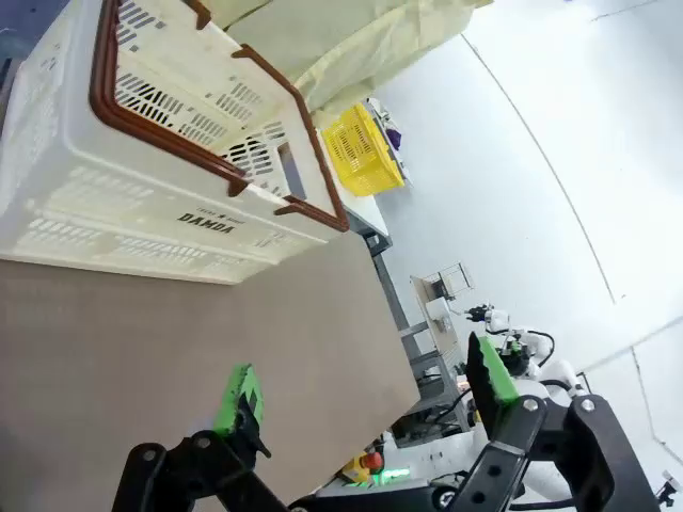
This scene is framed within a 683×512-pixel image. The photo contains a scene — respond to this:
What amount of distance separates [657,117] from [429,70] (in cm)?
306.5

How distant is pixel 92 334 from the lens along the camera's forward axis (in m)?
0.323

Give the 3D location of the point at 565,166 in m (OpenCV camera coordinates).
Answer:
(2.552, -1.101, 3.842)

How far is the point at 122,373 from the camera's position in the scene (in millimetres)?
337

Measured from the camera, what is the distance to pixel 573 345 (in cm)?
374.0

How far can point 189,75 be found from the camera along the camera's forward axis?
44.6 cm

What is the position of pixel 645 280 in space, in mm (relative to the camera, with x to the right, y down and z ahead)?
(3393, 195, 3394)

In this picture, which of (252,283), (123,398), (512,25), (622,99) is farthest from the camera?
(512,25)

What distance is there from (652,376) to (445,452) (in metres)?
4.066

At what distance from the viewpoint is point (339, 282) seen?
1.001 metres

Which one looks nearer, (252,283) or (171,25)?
(171,25)

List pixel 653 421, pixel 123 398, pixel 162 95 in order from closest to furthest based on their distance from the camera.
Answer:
pixel 123 398
pixel 162 95
pixel 653 421

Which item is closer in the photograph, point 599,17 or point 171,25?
point 171,25

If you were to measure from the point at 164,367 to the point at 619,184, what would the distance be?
472.2 cm

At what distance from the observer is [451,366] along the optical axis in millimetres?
2672

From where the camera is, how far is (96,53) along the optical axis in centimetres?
18.8

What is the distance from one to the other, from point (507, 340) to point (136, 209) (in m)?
1.185

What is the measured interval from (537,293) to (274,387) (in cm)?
410.6

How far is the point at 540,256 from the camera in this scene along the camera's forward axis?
396.9 centimetres

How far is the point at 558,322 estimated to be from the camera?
12.584ft

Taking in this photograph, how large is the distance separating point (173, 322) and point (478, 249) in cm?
425.1

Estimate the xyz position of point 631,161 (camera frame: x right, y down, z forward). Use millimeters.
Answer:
(3335, -1170, 3476)

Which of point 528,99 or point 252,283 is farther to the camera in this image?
point 528,99
